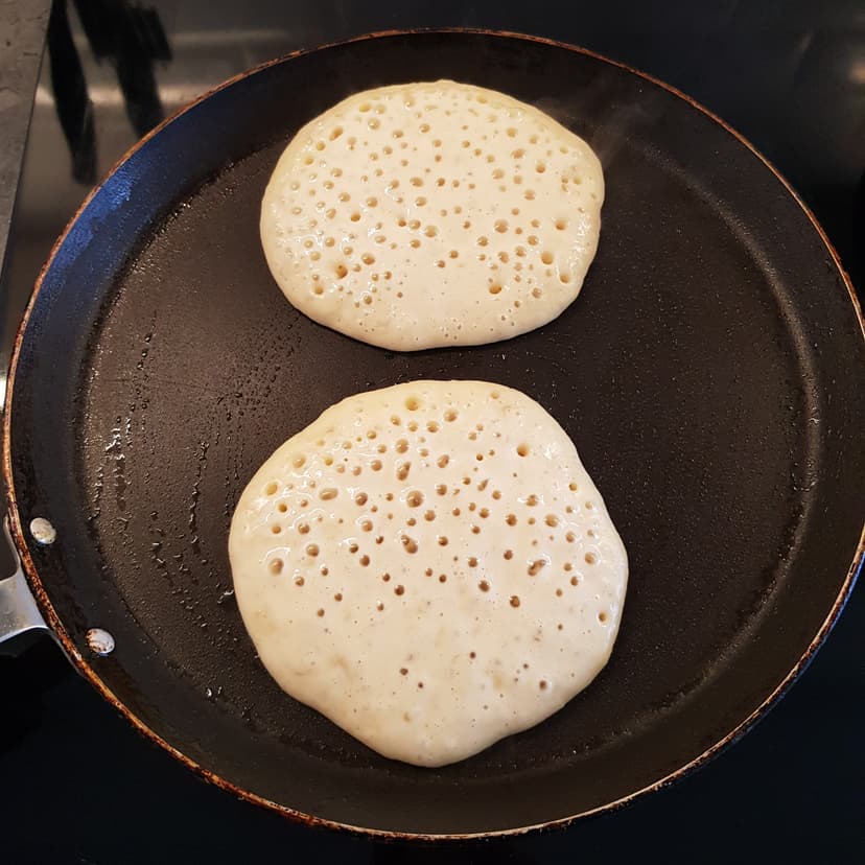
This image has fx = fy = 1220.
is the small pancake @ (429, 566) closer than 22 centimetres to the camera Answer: no
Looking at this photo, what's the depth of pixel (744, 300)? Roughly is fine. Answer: 41 centimetres
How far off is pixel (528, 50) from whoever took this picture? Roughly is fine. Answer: 44 centimetres
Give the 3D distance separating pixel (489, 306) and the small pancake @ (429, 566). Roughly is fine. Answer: 9 centimetres
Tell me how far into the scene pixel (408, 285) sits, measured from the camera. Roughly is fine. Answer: 40 centimetres
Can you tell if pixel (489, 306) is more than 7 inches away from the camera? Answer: yes
